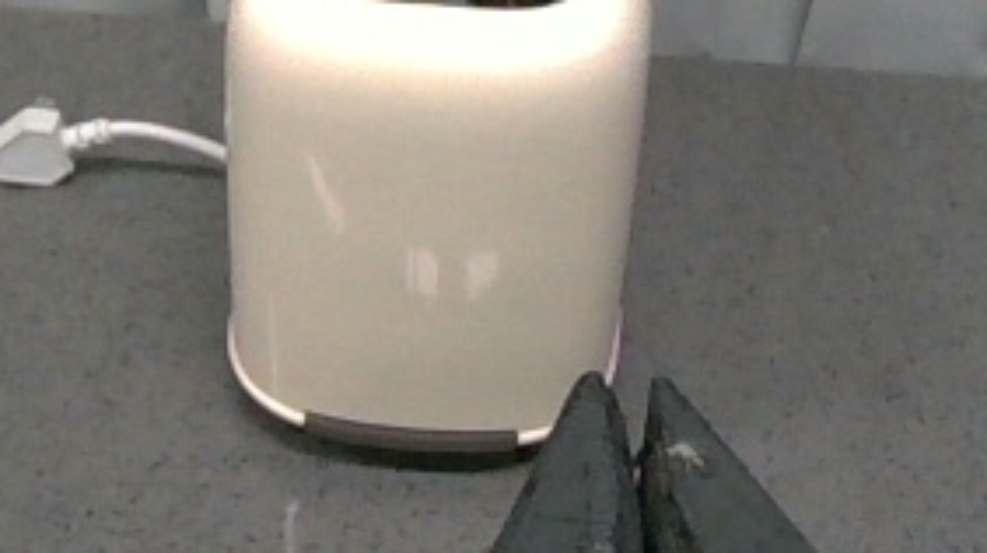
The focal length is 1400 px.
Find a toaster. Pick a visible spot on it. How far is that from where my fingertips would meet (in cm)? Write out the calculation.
Where the fingertips would meet: at (618, 425), depth ≈ 10.2 cm
Toaster: at (435, 141), depth ≈ 39.2 cm
Forward = object depth − fingertip depth = 39.2 − 10.2 = 29.0 cm
Right of the fingertips ≈ -2.2 cm
Down from the fingertips ≈ -2.7 cm
Total distance = √(forward² + right² + down²) = √(29.0² + (-2.2)² + (-2.7)²) = 29.2 cm
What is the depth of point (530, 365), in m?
0.438
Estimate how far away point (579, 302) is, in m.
0.434
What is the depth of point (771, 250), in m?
0.581
